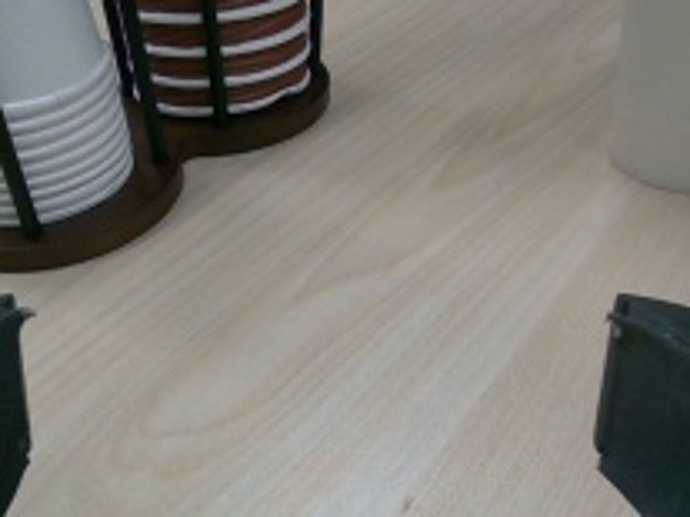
1. Find the distance between pixel (x=495, y=175) and the camera. Measure in cm. No need to be exact. Leave out the unit.
30
2. Range to pixel (x=351, y=435)? Measure in cm. No need to be exact. Leave out the unit.
20
3. Tell me the distance from the viewpoint to pixel (x=335, y=208). Measure in cm. No need to be exact. Leave out the unit.
29
4. What is the Euclidean distance between pixel (x=255, y=318) and pixel (x=565, y=295)? Measure in cm. No need to be exact. Leave out the unit.
10
